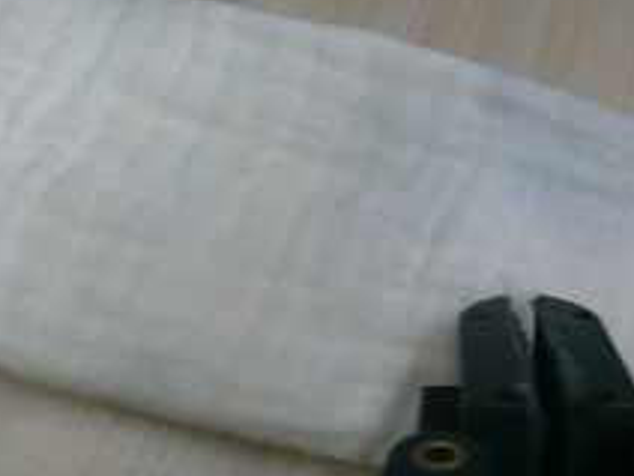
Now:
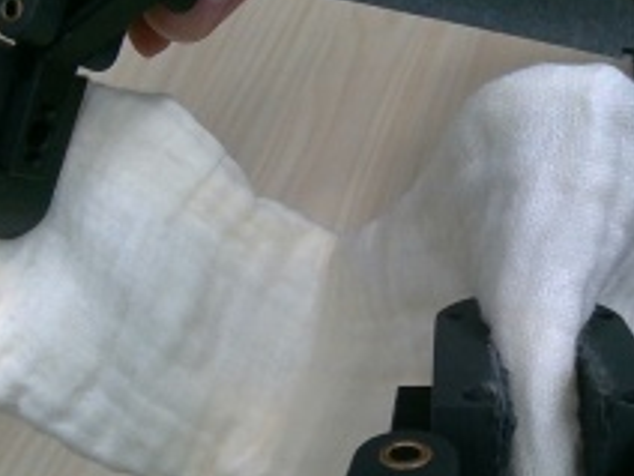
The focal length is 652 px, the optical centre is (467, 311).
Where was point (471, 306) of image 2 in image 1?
moved
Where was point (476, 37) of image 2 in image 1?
out of view
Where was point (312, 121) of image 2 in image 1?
out of view
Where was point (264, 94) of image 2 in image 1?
out of view
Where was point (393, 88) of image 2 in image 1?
out of view
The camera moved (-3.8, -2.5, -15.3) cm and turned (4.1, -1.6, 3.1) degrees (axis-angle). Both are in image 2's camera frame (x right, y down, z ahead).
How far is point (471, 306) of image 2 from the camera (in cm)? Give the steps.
In image 1: it moved, so can't triangulate
Depth ≈ 10.9 cm
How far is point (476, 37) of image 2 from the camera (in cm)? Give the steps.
In image 1: out of view, so can't triangulate
Depth ≈ 38.4 cm
